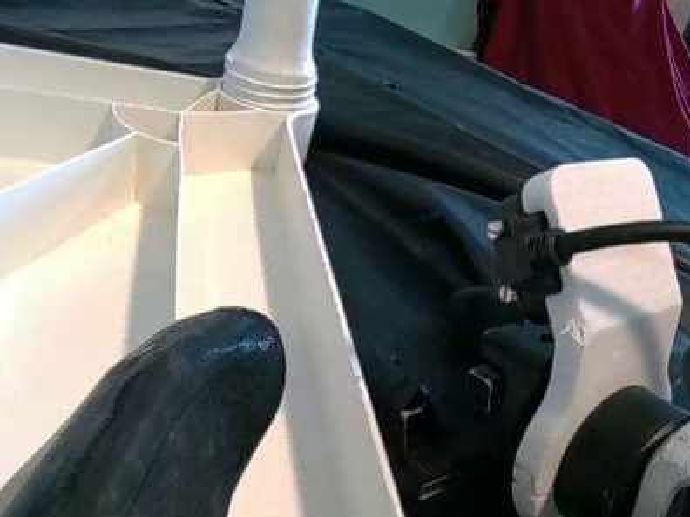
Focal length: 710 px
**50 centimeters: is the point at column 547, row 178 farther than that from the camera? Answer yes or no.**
no

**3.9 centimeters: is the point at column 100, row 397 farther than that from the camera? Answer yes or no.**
yes

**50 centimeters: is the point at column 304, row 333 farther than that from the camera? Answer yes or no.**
no

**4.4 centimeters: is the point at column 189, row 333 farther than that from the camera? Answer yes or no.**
yes

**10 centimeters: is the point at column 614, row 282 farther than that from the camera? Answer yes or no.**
yes

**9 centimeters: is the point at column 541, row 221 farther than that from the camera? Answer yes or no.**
yes

